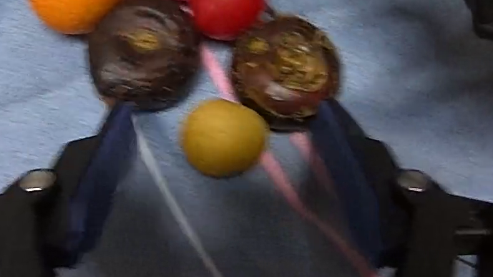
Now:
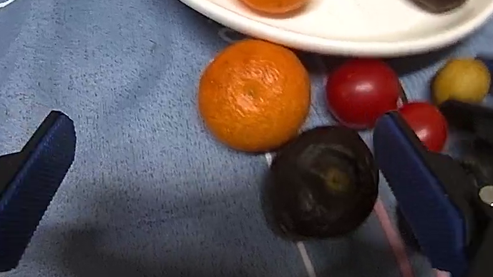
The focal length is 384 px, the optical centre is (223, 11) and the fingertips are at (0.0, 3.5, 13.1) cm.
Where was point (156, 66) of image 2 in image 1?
out of view
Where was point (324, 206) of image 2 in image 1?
[131, 64]
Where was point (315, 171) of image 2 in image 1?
[122, 34]
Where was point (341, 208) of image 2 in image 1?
[152, 64]
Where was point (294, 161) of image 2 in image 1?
[103, 29]
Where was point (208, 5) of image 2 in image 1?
out of view
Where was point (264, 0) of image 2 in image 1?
out of view
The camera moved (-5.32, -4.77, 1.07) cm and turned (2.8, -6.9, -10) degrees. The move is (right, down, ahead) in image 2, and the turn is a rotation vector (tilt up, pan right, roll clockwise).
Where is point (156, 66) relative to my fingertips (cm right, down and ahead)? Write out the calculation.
In image 1: out of view, so can't triangulate
Depth ≈ 17.4 cm
Right of the camera = (x - centre x) · depth / focal length = (156 - 223) · 17.4 / 384 = -3.0 cm
Down from the camera = (y - centre y) · depth / focal length = (66 - 11) · 17.4 / 384 = 2.5 cm
From the fingertips = (right, down, depth) - fingertips = (-3.0, 2.5, 17.4) - (0.0, 3.5, 13.1) = (-3.0, -1.0, 4.3) cm
Between the fingers? no
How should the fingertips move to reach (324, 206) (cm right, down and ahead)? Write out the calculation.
In image 1: (131, 64)
Lens distortion: too large to triangulate
Depth ≈ 11.7 cm
Right of the camera ≈ 3.5 cm
Down from the camera ≈ 6.8 cm
From the fingertips = (right, down, depth) - fingertips = (3.5, 6.8, 11.7) - (0.0, 3.5, 13.1) = (3.5, 3.3, -1.4) cm
Between the fingers? no
